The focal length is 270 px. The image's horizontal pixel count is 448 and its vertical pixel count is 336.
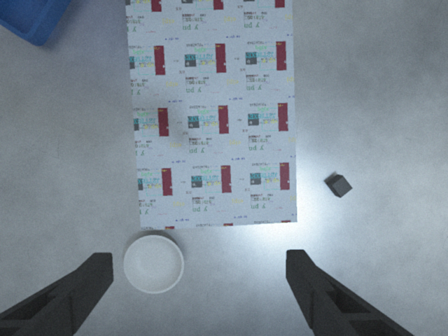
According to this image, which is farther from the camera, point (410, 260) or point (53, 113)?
point (410, 260)

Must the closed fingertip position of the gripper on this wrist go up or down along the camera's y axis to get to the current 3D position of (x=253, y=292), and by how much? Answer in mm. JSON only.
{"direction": "down", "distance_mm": 122}

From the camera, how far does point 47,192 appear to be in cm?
35.4

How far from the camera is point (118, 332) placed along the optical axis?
37.1 centimetres

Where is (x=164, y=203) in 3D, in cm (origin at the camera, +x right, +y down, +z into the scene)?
(-7.8, 4.7, 35.9)

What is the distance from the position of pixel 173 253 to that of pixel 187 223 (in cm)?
4.3

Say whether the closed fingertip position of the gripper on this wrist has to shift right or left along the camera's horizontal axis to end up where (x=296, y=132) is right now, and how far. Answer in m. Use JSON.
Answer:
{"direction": "right", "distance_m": 0.107}

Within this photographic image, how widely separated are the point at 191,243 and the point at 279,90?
0.765 feet

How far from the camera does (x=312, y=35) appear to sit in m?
0.35

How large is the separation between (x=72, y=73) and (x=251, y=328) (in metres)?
0.41

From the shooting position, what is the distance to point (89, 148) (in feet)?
1.15

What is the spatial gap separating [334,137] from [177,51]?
0.23 m

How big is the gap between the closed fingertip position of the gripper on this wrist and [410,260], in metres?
0.37

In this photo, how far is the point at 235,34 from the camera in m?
0.35

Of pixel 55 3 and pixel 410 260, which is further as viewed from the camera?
pixel 410 260

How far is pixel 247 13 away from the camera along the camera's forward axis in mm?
344

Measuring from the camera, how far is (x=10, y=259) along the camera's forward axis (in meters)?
0.36

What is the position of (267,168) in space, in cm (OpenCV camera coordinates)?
(5.8, 0.0, 35.9)

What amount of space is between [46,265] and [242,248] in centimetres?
26.2

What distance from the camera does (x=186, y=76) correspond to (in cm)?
34.8

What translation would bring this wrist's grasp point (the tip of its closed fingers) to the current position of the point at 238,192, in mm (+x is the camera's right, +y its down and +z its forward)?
(31, -16, 226)

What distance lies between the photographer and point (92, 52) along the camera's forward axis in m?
0.34

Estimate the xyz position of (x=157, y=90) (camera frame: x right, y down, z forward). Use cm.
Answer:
(-8.5, -10.0, 34.8)

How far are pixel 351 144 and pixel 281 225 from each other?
0.14 metres
